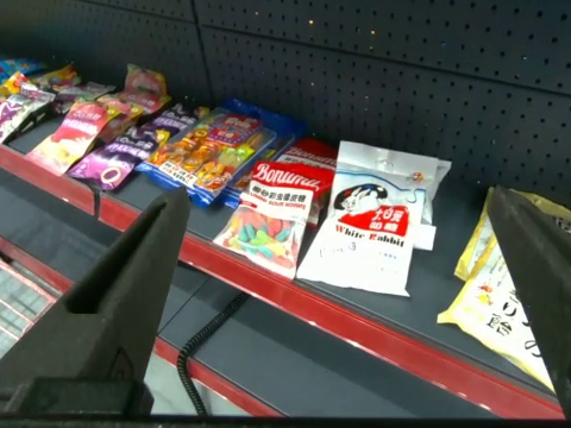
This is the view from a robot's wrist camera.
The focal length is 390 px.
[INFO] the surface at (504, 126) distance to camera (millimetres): 519
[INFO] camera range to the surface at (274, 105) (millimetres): 715
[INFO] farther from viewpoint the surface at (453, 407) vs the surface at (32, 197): surface at (32, 197)
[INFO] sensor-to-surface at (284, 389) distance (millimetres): 794
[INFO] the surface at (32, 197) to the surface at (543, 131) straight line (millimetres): 1372
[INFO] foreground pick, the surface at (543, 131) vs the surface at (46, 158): surface at (543, 131)
